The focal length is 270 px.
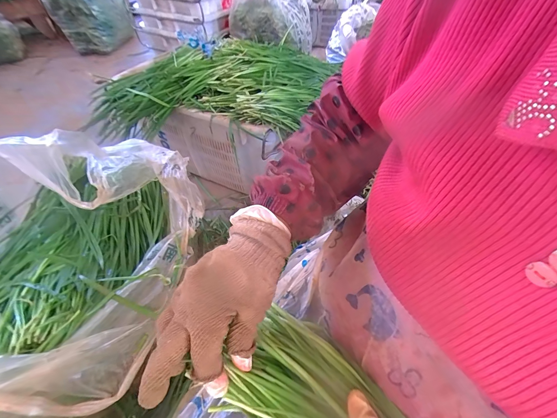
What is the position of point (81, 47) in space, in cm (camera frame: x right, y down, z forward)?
(-113.6, -93.0, 155.3)

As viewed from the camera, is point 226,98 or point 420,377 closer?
point 420,377

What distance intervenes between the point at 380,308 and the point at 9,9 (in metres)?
2.405

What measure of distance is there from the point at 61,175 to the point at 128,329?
339mm

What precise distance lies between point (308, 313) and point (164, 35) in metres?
1.376

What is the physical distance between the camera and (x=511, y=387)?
0.153 meters

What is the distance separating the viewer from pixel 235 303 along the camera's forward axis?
0.726 feet

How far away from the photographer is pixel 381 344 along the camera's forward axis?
23.6cm

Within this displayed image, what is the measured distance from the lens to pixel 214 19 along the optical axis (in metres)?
1.158

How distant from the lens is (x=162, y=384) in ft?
0.704

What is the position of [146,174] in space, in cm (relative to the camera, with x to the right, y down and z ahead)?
(-26.3, -6.8, 53.6)

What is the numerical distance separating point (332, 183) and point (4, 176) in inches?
27.21

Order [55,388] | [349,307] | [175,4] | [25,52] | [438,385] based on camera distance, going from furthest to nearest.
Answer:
[25,52] → [175,4] → [55,388] → [349,307] → [438,385]

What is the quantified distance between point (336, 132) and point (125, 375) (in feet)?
1.551

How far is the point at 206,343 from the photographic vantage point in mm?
212

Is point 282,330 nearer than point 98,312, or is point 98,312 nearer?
point 282,330

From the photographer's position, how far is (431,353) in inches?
8.29

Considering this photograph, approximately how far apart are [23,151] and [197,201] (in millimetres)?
327

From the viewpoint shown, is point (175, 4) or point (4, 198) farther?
point (175, 4)

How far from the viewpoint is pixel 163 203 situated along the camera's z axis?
0.588 metres

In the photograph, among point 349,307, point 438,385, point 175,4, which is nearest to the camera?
point 438,385

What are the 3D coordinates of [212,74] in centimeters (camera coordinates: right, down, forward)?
(-19.6, -40.2, 80.5)

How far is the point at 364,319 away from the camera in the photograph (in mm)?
262
